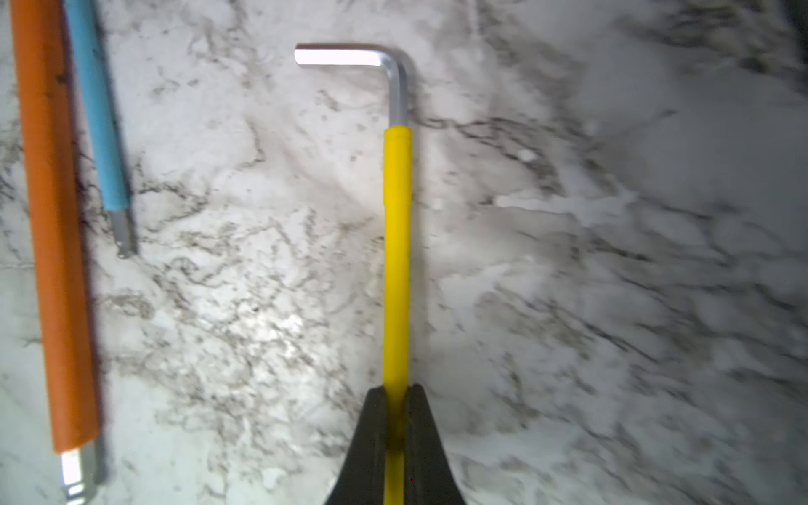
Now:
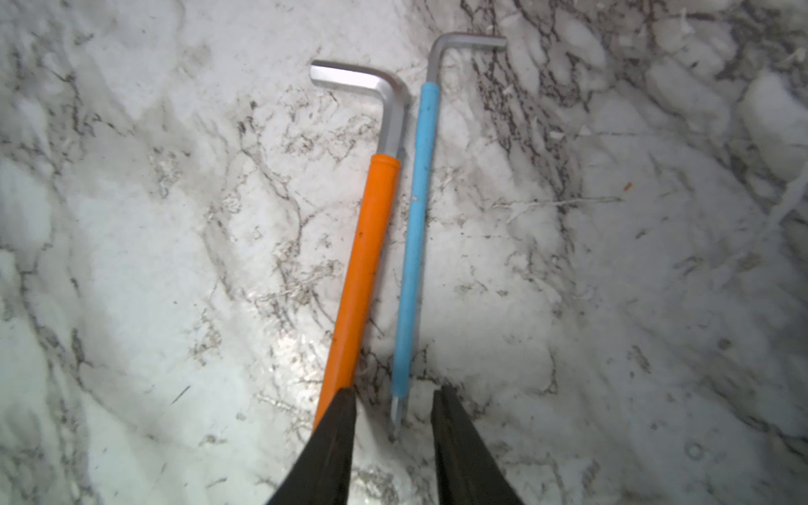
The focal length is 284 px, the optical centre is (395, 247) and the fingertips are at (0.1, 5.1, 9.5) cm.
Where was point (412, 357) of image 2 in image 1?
[126, 176]
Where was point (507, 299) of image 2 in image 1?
[199, 87]
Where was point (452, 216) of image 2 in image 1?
[127, 22]
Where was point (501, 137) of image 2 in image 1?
out of view
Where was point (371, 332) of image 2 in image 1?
[85, 166]
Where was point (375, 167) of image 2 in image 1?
out of view
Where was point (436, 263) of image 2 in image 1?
[125, 75]
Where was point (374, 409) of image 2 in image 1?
[109, 236]
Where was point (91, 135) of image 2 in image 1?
out of view
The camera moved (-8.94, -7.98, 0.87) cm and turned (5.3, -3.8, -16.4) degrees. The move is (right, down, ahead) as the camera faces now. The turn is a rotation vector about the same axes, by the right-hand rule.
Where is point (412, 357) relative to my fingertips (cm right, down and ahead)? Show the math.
Match in image 1: (126, 176)
Lens distortion: small
Corrected for the turn = (126, 176) rotated by (-5.3, 3.8, 16.4) degrees = (191, 142)
Shift in x = 191 - 412 = -221 px
Pixels from centre = 191 - 395 = -204 px
Depth = (focal length * move right - pixels from centre * move ahead) / shift = (284 * (-8.94) - (-204) * 0.87) / (-221) = (-2538.96 - (-177.48)) / (-221) = -2361.48 / (-221) = 10.7 cm
Right of the camera: about 0.6 cm
Down from the camera: about 3.9 cm
From the fingertips = (right, down, depth) - fingertips = (0.6, 3.9, 10.7) - (0.1, 5.1, 9.5) = (0.5, -1.2, 1.2) cm
Between the fingers? no
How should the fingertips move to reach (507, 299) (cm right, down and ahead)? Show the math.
Match in image 1: (199, 87)
Lens distortion: small
Corrected for the turn = (199, 87) rotated by (-5.3, 3.8, 16.4) degrees = (279, 83)
Shift in x = 279 - 507 = -228 px
Pixels from centre = 279 - 395 = -116 px
Depth = (focal length * move right - pixels from centre * move ahead) / shift = (284 * (-8.94) - (-116) * 0.87) / (-228) = (-2538.96 - (-100.92)) / (-228) = -2438.04 / (-228) = 10.7 cm
Right of the camera: about 4.2 cm
Down from the camera: about 1.8 cm
From the fingertips = (right, down, depth) - fingertips = (4.2, 1.8, 10.7) - (0.1, 5.1, 9.5) = (4.1, -3.3, 1.2) cm
Between the fingers? no
